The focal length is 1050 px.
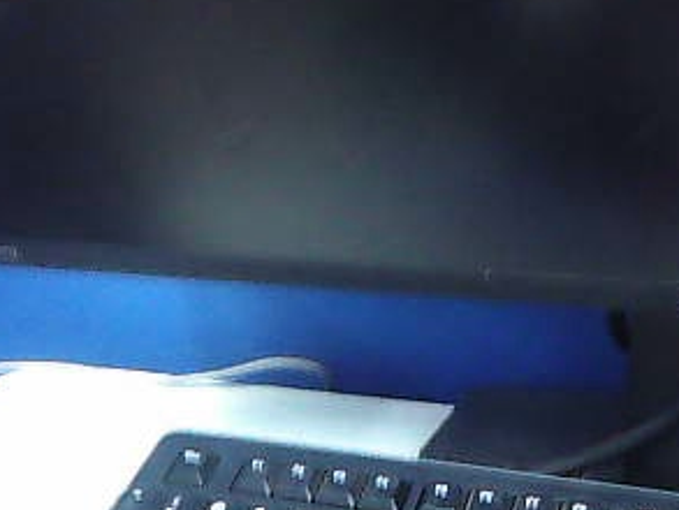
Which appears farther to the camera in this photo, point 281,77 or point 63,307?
point 63,307

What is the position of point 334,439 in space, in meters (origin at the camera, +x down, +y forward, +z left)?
(0.091, 0.517, 0.003)

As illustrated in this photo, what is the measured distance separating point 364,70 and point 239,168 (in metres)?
0.059

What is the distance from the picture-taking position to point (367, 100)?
34.0 centimetres

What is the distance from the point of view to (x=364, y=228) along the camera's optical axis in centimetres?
36.1

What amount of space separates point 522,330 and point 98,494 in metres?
0.217

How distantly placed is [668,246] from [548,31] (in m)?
0.077

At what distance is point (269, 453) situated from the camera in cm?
45.2

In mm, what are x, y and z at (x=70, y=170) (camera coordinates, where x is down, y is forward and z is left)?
(-29, 389, 94)

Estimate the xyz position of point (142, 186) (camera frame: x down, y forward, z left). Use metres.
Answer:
(-0.023, 0.382, 0.069)

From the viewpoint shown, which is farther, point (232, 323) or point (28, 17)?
point (232, 323)

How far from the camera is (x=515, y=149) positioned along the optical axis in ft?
1.085

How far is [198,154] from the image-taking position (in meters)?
0.369

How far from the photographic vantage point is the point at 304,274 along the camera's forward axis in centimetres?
37.8

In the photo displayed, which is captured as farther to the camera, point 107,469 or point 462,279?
point 107,469

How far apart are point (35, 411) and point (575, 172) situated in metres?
0.353

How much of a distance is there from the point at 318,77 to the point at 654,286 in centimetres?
12.7

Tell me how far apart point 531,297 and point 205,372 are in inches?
10.87

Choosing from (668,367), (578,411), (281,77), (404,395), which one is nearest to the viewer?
(281,77)

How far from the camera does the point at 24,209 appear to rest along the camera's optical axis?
0.404 meters

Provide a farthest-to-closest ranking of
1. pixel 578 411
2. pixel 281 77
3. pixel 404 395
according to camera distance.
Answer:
pixel 404 395
pixel 578 411
pixel 281 77

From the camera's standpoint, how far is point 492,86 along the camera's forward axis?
324 millimetres

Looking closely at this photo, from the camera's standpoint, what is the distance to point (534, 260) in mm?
346
